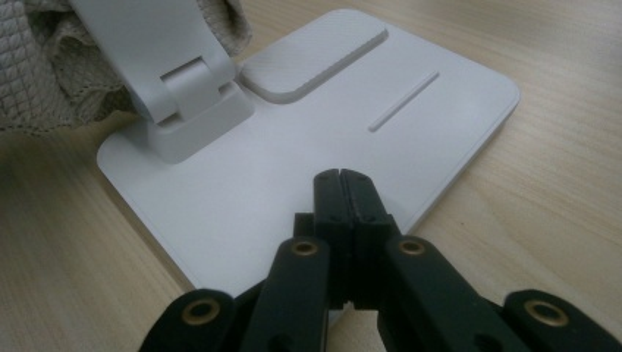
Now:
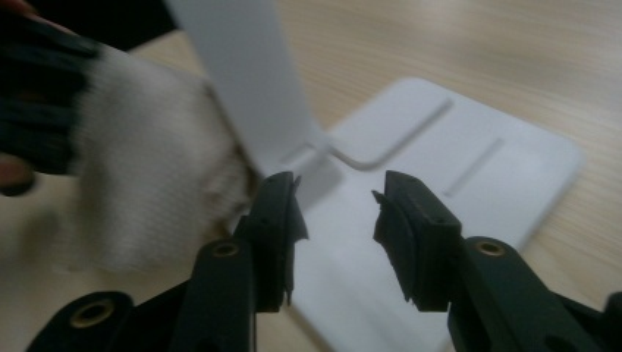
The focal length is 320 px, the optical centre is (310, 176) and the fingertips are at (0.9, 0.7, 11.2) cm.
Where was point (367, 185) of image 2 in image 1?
[281, 120]
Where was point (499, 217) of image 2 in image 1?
[426, 155]
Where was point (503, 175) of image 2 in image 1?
[435, 111]
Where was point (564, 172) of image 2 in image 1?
[498, 113]
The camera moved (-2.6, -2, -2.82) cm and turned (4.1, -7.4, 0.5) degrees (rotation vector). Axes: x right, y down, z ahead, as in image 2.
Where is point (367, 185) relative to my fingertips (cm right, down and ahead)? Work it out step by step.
In image 1: (281, 120)
Lens distortion: small
Corrected for the turn = (281, 120) rotated by (-4.1, 7.4, -0.5) degrees = (322, 144)
Disparity in x = 322 - 367 = -45 px
Pixels from centre = 322 - 310 = 12 px
Depth = (focal length * move right - pixels from centre * move ahead) / disparity = (320 * (-2.6) - 12 * (-2.82)) / (-45) = (-832 - (-33.84)) / (-45) = -798.16 / (-45) = 17.7 cm
Right of the camera = (x - centre x) * depth / focal length = (367 - 310) * 17.7 / 320 = 3.2 cm
Down from the camera = (y - centre y) * depth / focal length = (185 - 176) * 17.7 / 320 = 0.5 cm
From the fingertips = (right, down, depth) - fingertips = (3.2, 0.5, 17.7) - (0.9, 0.7, 11.2) = (2.3, -0.2, 6.5) cm
If I closed now, would that point be between the fingertips? no
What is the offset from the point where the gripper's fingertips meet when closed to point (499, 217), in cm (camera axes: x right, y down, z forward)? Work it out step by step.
In image 1: (426, 155)
Lens distortion: small
Corrected for the turn = (426, 155) rotated by (-4.1, 7.4, -0.5) degrees = (475, 176)
Disparity in y = 176 - 217 = -41 px
Pixels from centre = 176 - 176 = 0 px
Depth = (focal length * move down - pixels from centre * move ahead) / disparity = (320 * (-2) - 0 * (-2.82)) / (-41) = (-640 - 0) / (-41) = -640 / (-41) = 15.6 cm
Right of the camera = (x - centre x) * depth / focal length = (499 - 310) * 15.6 / 320 = 9.2 cm
Down from the camera = (y - centre y) * depth / focal length = (217 - 176) * 15.6 / 320 = 2.0 cm
From the fingertips = (right, down, depth) - fingertips = (9.2, 2.0, 15.6) - (0.9, 0.7, 11.2) = (8.3, 1.3, 4.4) cm
If I closed now, would that point be between the fingertips? no
